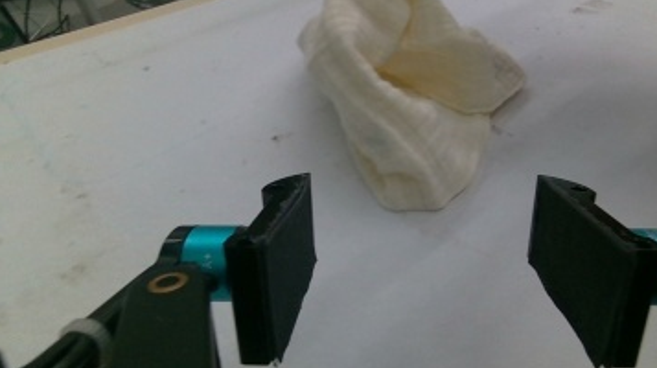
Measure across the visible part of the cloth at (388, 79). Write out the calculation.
Actual size: about 12.4 cm
Opposite edges: (317, 17), (479, 159)
Size in pixels = sqrt((479 - 317)^2 + (159 - 17)^2) = 215 px
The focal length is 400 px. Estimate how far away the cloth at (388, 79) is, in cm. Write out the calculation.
Distance from the camera = focal length * actual size / size in pixels = 400 * 12.4 / 215 = 23.1 cm
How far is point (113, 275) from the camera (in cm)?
19.2
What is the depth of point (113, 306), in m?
0.068
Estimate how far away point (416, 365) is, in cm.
16.3
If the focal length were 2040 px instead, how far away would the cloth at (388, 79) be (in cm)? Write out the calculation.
Distance from the camera = focal length * actual size / size in pixels = 2040 * 12.4 / 215 = 117.7 cm
